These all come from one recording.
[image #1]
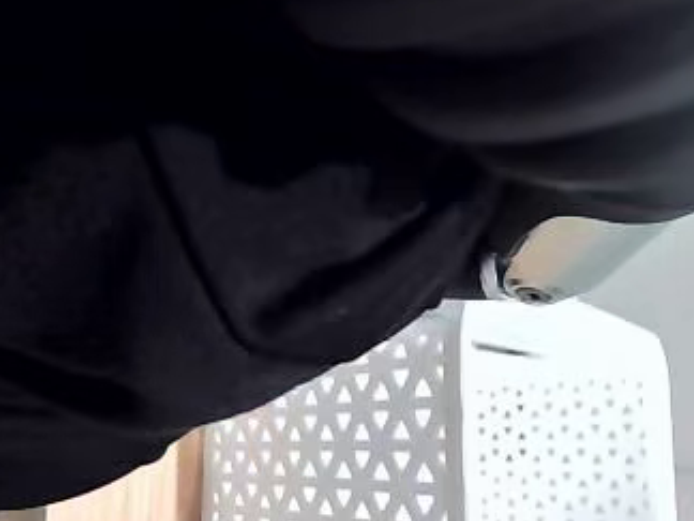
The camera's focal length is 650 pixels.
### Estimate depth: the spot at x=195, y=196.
0.076 meters.

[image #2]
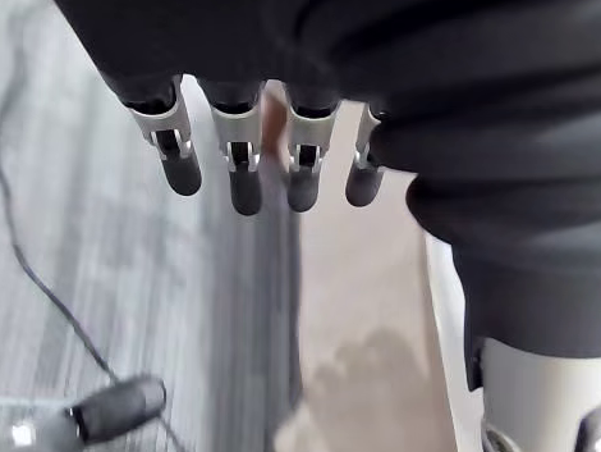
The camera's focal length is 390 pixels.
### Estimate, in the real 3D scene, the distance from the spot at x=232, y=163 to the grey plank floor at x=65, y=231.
0.570 meters.

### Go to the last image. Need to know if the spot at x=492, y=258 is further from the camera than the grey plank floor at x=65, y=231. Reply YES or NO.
NO.

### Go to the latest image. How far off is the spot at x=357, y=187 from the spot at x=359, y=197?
0.007 meters.

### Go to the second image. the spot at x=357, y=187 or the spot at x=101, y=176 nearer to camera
The spot at x=357, y=187.

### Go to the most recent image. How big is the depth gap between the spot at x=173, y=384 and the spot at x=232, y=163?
0.412 meters.

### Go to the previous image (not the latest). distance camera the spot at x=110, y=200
0.076 meters.

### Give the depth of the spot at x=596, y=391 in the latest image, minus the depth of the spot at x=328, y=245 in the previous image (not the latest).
-0.023 meters.

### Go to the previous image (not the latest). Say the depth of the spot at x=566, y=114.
0.070 meters.

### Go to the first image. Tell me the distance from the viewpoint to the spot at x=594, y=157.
0.074 meters.

